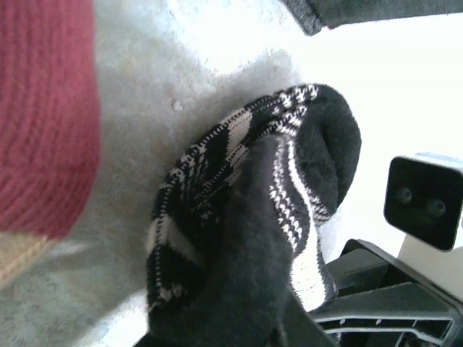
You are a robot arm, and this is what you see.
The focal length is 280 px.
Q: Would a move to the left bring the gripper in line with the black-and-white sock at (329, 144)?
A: no
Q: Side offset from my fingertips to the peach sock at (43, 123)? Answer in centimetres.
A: left: 2.6cm
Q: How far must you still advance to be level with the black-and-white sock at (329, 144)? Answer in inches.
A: approx. 1.6in
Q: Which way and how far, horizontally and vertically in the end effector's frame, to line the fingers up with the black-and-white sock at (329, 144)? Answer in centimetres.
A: right: 4.0cm, up: 3.0cm
